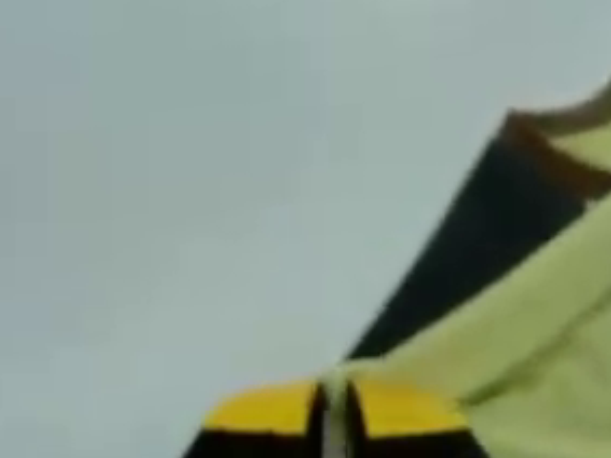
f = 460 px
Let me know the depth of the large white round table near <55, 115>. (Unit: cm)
20.0
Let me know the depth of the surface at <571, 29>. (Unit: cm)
24.7
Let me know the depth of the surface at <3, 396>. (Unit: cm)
13.2
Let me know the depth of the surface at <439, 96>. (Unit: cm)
20.7
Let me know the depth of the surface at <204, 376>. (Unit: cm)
14.1
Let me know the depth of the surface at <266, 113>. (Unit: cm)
20.0
